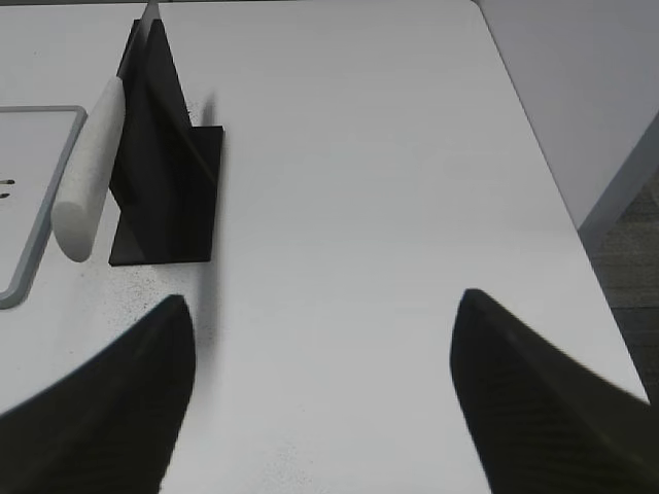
lateral gap from the gripper to the knife handle ... left: 12.0 cm
the black stand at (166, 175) side relative to gripper (left/right) ... left
